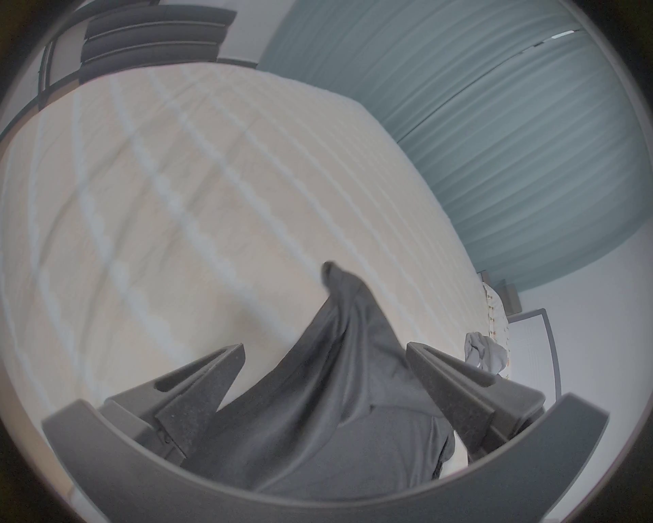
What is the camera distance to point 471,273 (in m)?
0.834

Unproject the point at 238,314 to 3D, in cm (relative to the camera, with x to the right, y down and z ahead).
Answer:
(-7.6, 4.6, 14.0)

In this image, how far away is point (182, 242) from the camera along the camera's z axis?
0.129m

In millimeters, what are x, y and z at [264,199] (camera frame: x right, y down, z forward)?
(-73, -73, 197)

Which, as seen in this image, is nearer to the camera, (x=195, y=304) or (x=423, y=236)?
(x=195, y=304)

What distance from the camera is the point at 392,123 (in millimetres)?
1025

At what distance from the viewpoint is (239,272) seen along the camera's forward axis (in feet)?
0.501

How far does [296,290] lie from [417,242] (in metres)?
0.374

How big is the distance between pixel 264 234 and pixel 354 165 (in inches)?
11.92

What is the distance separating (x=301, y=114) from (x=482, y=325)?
114.5cm

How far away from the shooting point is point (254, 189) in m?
0.192

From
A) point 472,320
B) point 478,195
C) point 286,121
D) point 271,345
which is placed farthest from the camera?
point 478,195

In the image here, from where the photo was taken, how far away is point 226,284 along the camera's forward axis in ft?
0.467

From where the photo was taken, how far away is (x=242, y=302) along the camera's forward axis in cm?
14.6

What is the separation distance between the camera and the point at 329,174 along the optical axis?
0.297m

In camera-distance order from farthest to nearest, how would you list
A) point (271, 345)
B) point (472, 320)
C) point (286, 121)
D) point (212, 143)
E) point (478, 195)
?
point (478, 195) > point (472, 320) > point (286, 121) > point (212, 143) > point (271, 345)

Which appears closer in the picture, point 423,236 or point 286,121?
point 286,121

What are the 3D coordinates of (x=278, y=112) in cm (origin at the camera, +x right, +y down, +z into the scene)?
(-9.8, -30.8, 29.0)

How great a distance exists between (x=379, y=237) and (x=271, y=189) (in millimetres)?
204

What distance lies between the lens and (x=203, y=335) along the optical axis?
11.7cm

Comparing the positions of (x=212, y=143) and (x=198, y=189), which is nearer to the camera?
(x=198, y=189)

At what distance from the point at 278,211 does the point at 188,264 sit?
4.53 inches

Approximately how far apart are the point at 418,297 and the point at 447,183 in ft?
3.983
